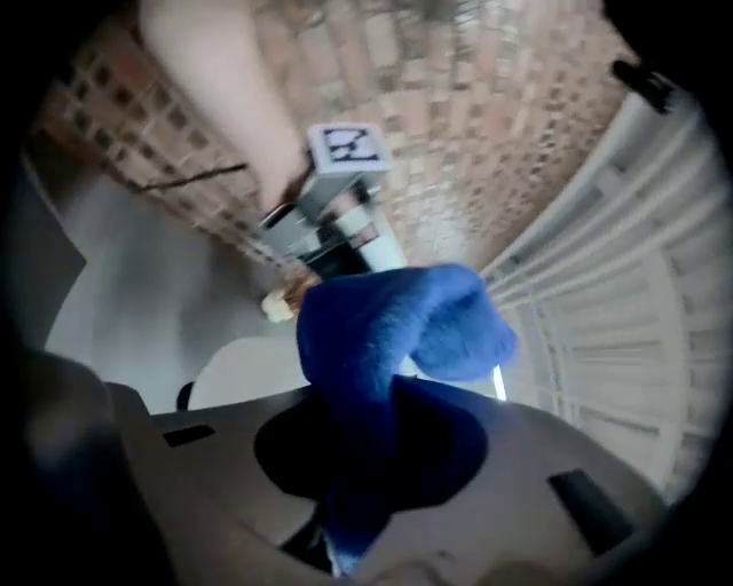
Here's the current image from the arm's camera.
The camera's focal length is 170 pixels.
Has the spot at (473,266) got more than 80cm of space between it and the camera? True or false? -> true
